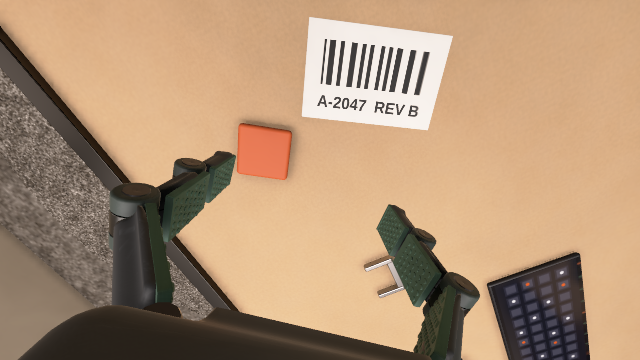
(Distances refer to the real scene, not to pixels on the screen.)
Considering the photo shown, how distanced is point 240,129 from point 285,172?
3.69 inches

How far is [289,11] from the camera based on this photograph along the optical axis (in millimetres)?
305

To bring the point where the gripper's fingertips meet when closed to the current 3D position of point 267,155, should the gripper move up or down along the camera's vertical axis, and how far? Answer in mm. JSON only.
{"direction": "up", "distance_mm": 52}

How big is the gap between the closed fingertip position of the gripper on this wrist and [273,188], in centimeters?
23.5

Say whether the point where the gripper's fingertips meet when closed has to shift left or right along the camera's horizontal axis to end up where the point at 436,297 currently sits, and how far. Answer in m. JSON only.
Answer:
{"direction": "right", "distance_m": 0.064}

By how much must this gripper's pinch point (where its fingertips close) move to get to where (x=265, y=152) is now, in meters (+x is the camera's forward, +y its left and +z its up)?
(0.187, 0.078, 0.057)

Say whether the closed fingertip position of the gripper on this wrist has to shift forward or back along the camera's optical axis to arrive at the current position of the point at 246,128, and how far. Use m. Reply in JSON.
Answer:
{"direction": "forward", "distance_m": 0.174}

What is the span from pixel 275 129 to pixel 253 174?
0.268ft

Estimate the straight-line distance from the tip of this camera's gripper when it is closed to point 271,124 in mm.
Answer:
222

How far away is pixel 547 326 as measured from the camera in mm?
510

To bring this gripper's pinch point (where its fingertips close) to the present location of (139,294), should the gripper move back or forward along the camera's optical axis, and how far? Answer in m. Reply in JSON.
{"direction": "back", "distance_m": 0.109}

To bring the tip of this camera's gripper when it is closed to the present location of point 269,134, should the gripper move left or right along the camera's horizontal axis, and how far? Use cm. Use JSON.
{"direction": "left", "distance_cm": 7.0}

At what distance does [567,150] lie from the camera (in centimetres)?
37.9

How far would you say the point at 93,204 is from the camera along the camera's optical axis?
1.249 metres

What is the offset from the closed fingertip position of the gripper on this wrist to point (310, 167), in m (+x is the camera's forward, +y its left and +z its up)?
(0.212, 0.009, 0.035)

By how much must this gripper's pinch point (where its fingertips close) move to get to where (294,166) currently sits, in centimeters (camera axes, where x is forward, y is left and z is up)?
(21.1, 3.5, 3.6)

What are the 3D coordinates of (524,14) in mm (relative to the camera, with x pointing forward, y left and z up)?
(311, -278, 225)

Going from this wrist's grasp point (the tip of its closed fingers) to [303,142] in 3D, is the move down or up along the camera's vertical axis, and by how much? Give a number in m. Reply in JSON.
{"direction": "up", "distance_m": 0.074}

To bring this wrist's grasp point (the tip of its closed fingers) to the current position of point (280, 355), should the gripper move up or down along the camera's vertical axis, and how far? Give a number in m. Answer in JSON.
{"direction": "down", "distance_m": 0.016}

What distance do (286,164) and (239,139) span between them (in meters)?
0.080
